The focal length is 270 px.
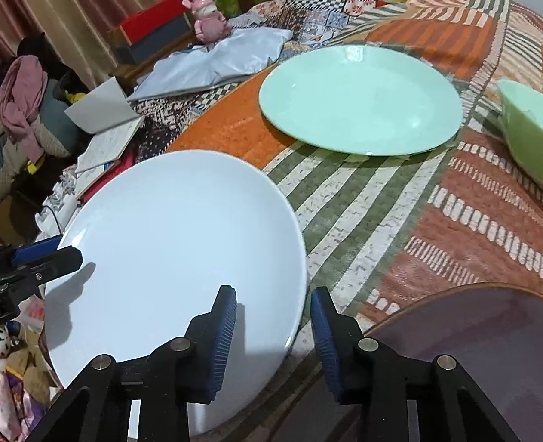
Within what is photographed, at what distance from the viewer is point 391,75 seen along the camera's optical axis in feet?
0.736

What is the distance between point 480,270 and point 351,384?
10.2cm

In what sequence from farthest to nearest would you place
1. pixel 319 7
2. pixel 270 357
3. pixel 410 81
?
pixel 319 7, pixel 410 81, pixel 270 357

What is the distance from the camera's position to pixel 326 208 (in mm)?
157

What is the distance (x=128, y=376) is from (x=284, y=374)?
0.076m

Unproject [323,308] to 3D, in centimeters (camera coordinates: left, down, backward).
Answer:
(-2.0, 3.3, -9.6)

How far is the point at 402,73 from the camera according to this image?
8.64 inches

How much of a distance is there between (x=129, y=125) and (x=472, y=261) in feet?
2.226

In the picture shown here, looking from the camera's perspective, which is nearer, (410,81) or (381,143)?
(381,143)

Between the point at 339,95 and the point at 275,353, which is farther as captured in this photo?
the point at 339,95

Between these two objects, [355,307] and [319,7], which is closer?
[355,307]

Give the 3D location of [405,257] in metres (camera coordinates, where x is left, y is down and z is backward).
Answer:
(-0.070, 0.018, -0.125)

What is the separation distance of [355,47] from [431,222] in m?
0.228

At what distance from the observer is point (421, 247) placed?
0.410 feet

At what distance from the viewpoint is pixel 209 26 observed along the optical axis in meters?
0.727

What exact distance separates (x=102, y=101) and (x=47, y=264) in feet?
1.755

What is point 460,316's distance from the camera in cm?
8.8

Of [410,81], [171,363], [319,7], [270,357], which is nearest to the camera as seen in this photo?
[171,363]

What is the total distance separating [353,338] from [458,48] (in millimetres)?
373

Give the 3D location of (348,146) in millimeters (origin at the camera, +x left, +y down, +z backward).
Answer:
(-51, -50, -168)

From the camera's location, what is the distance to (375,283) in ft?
0.405

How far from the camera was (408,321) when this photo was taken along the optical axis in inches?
3.78

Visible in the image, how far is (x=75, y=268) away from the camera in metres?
0.151
